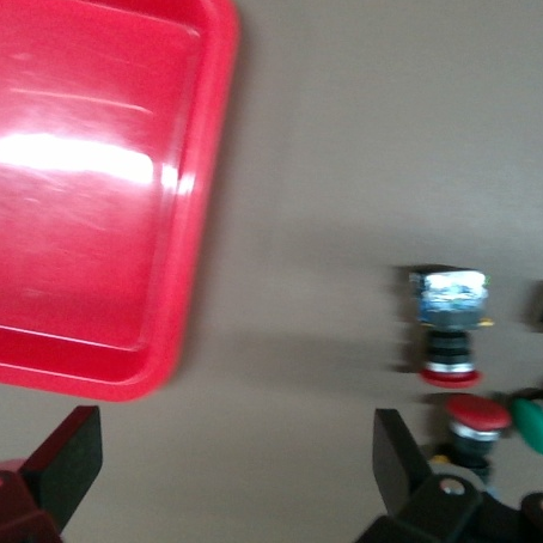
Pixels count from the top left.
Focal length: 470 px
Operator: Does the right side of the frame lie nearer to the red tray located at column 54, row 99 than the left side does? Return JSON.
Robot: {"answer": "no"}
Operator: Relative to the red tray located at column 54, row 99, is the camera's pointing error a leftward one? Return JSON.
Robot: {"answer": "no"}
